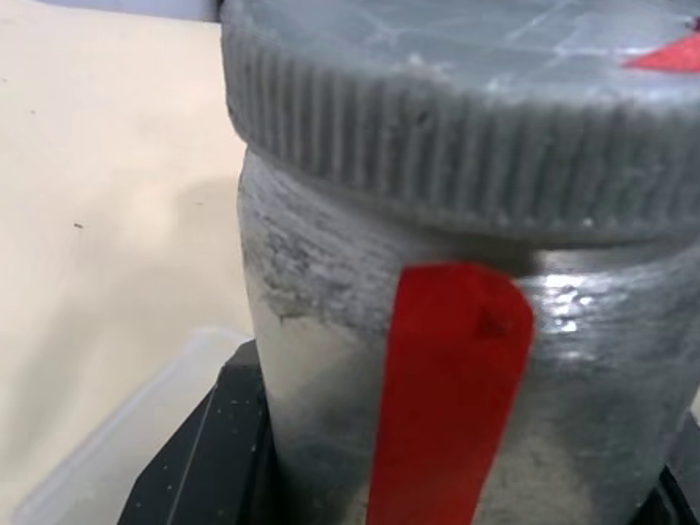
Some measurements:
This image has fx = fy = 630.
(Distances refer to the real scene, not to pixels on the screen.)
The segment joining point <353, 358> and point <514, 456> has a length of 1.7 centimetres.
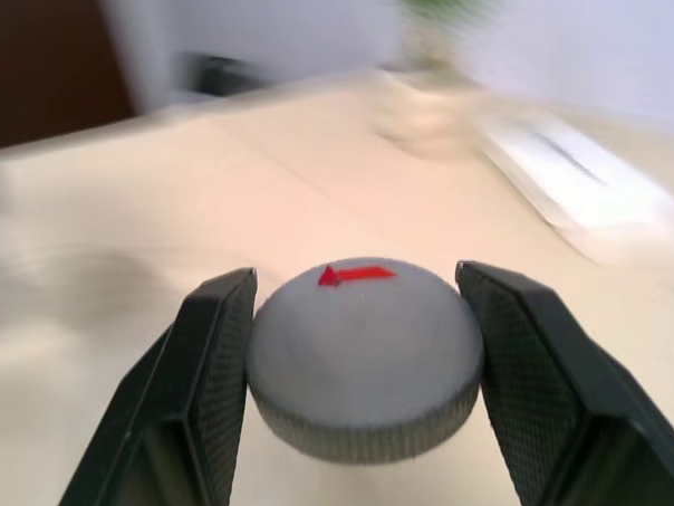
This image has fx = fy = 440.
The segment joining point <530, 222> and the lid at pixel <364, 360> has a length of 34.6 centimetres.
